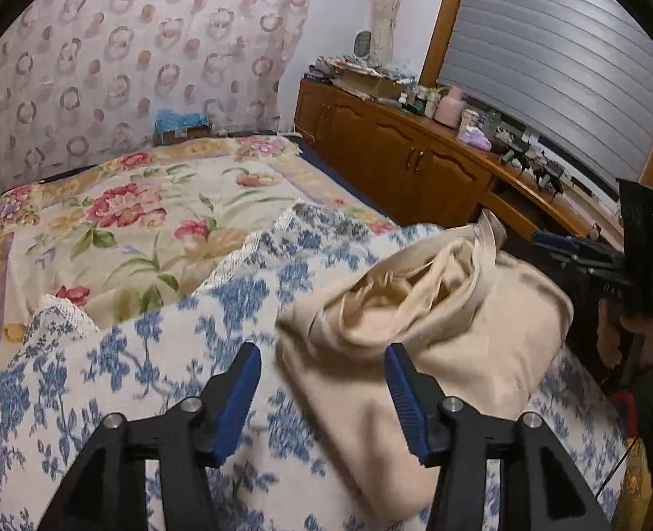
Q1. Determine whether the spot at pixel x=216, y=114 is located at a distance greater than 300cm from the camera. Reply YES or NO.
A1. NO

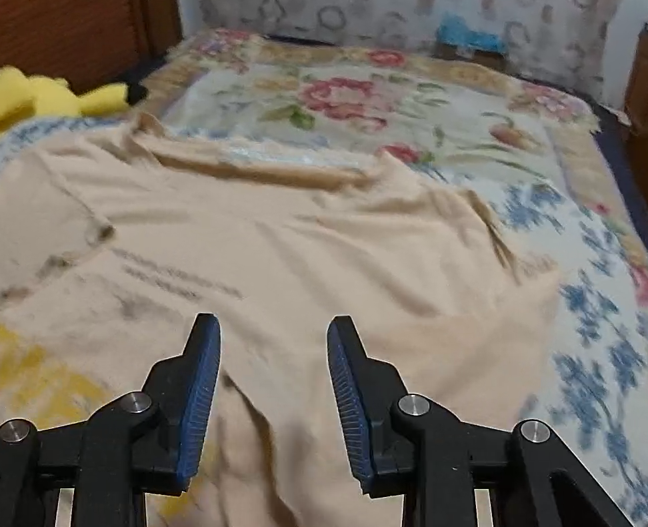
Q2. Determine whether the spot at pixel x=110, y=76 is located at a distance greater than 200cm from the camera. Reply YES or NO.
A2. NO

